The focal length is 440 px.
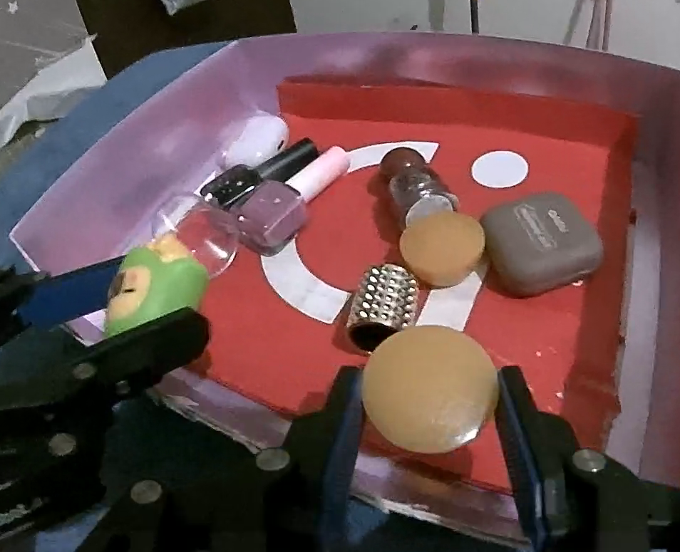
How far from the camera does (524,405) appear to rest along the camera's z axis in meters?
0.093

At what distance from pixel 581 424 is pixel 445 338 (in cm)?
6.6

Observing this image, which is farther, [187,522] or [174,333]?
[174,333]

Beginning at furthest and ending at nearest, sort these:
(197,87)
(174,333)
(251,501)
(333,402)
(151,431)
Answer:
(197,87) > (151,431) > (174,333) > (333,402) > (251,501)

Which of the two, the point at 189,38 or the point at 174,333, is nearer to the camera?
the point at 174,333

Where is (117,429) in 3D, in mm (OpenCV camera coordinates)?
(-113, 74, 187)

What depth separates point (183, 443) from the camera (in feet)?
0.575

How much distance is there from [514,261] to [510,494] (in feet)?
0.306

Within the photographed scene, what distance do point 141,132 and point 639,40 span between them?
4.450 ft

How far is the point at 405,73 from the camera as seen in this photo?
25.6cm

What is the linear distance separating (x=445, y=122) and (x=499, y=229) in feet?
0.374

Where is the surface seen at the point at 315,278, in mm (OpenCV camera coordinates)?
(-12, 1, 214)

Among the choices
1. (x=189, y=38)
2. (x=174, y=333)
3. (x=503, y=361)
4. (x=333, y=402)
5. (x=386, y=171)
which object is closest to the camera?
(x=333, y=402)

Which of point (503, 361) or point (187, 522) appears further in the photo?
point (503, 361)

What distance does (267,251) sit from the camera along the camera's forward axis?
0.235 meters

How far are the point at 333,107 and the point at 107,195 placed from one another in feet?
0.552

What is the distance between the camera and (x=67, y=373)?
101 millimetres

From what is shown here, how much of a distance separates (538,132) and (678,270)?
5.15 inches

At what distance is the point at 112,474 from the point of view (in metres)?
0.172

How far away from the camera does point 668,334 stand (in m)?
0.131

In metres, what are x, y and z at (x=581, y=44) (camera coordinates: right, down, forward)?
(0.705, -0.722, 1.050)

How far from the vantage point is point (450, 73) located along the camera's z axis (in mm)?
240

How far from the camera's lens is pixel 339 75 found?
283 millimetres
